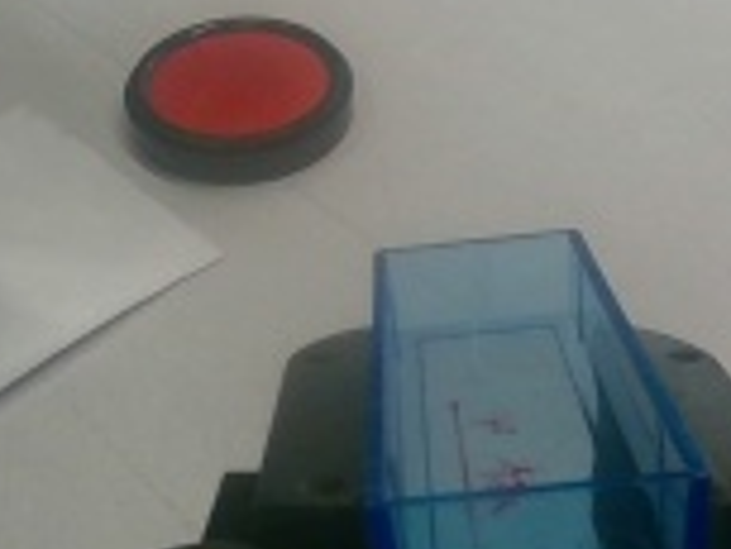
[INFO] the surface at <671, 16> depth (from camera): 36 centimetres
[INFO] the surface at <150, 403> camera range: 25 centimetres
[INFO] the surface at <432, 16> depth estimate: 37 centimetres
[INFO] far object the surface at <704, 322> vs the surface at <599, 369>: the surface at <704, 322>
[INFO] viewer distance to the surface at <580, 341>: 11 centimetres
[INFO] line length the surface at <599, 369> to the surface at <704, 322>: 18 centimetres
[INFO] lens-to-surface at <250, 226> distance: 30 centimetres
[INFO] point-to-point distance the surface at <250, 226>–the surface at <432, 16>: 12 centimetres
